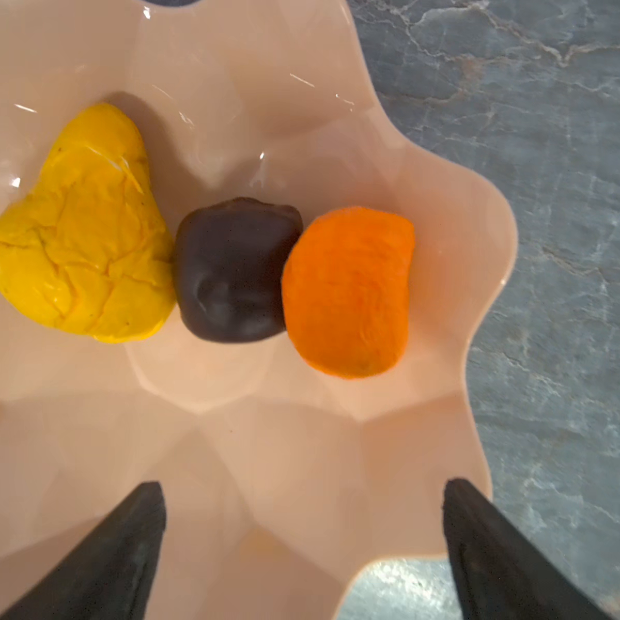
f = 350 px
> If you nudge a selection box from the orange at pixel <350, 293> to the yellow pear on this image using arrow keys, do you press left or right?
left
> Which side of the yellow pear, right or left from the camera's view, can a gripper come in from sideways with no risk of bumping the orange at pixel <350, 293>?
left
